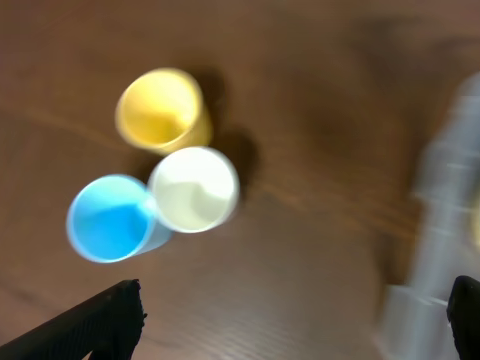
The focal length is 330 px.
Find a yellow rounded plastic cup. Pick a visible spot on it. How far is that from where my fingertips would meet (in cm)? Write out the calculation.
Where the fingertips would meet: pixel (285, 295), depth ≈ 9.5 cm
Yellow rounded plastic cup: pixel (163, 124), depth ≈ 37.9 cm
Forward = object depth - fingertip depth = 37.9 - 9.5 = 28.4 cm
Right of the fingertips ≈ -14.6 cm
Down from the fingertips ≈ -10.0 cm
Distance = √(forward² + right² + down²) = √(28.4² + (-14.6)² + (-10.0)²) = 33.5 cm
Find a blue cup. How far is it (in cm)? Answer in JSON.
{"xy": [117, 230], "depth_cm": 34.0}
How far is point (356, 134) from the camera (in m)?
0.396
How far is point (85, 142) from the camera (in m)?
0.398
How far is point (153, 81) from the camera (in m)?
0.325
